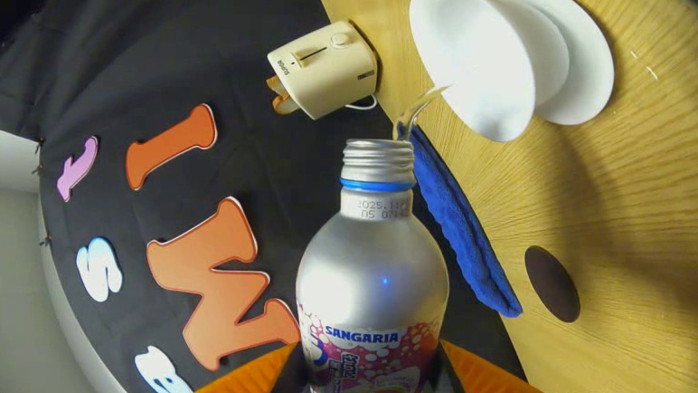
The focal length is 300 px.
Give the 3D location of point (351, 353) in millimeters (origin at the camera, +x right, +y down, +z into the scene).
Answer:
(0, 63, 89)

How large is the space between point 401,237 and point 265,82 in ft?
2.12

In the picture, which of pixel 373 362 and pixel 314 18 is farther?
pixel 314 18

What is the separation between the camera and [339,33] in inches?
16.50

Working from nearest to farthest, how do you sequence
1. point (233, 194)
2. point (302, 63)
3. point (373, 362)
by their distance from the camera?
point (373, 362), point (302, 63), point (233, 194)

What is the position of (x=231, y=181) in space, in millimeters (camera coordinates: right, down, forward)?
(-256, -42, 598)

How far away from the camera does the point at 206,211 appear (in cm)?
58.7

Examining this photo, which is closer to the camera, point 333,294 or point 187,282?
point 333,294

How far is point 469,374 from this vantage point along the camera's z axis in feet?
0.29

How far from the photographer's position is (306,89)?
0.45 m

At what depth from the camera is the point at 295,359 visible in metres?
0.12

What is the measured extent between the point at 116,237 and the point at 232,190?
0.41 m

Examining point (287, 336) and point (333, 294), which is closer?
point (333, 294)

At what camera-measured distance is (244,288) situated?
0.54 m

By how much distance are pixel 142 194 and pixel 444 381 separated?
0.77 m

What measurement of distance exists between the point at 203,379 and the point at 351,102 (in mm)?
783

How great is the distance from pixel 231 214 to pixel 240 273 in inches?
5.51

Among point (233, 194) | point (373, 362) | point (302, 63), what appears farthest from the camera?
point (233, 194)

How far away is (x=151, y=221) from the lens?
59.3 cm

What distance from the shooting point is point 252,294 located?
53.0 centimetres

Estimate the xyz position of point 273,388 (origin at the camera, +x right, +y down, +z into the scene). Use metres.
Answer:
(-0.031, 0.084, 0.087)

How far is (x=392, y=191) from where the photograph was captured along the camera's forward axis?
0.10 m

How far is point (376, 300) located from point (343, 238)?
26 millimetres
